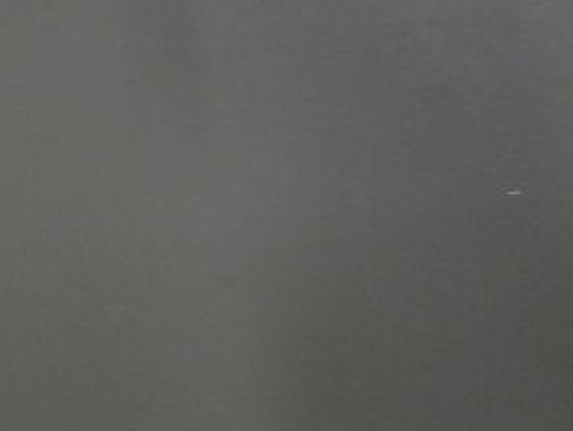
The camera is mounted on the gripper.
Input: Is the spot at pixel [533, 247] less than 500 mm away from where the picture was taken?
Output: yes
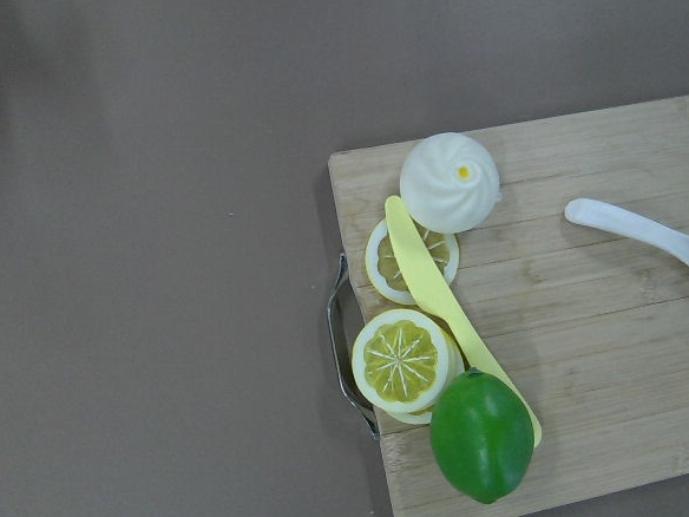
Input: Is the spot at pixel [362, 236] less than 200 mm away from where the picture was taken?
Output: no
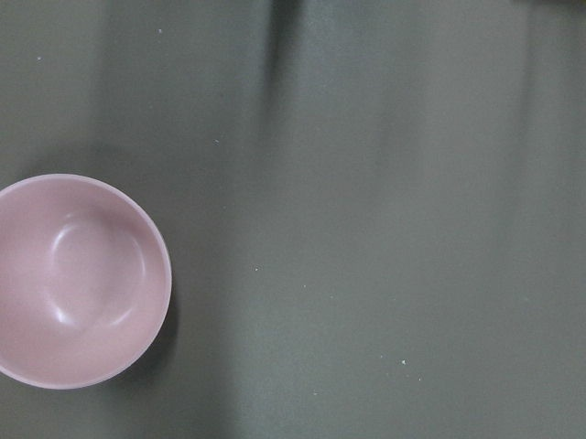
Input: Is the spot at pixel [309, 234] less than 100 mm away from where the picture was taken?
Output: no
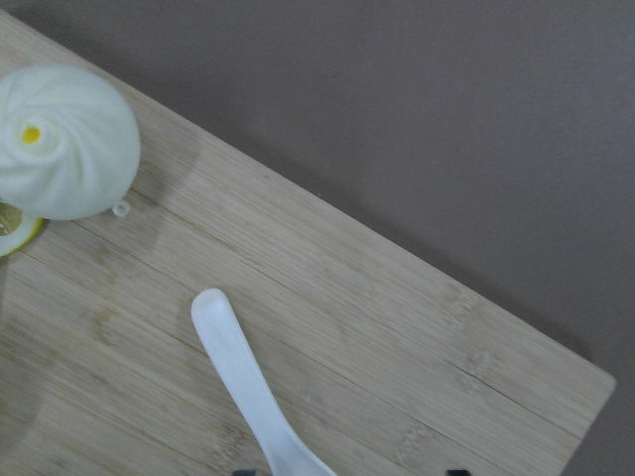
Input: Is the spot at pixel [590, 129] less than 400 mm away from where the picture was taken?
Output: yes
